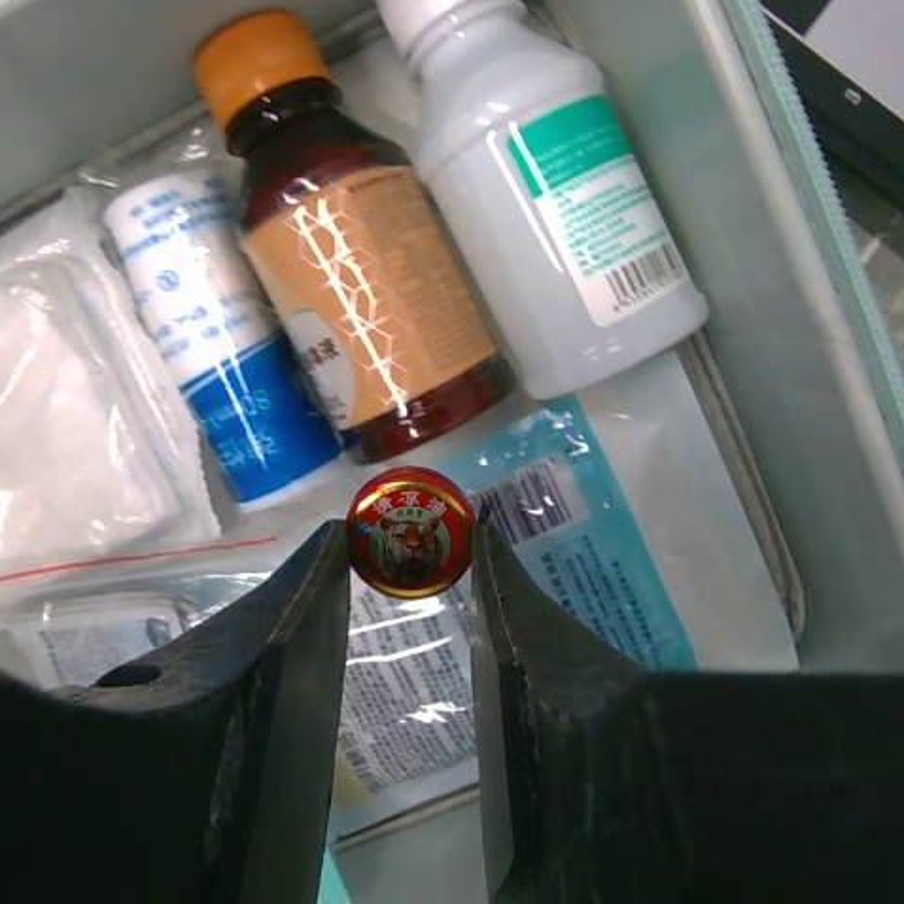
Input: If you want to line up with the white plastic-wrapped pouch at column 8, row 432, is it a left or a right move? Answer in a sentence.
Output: Relative to the end effector, the white plastic-wrapped pouch at column 8, row 432 falls on the left.
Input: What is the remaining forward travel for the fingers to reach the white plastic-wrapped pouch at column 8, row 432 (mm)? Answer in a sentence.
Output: Along the tool axis, the white plastic-wrapped pouch at column 8, row 432 sits beyond the tool tip by 45 millimeters.
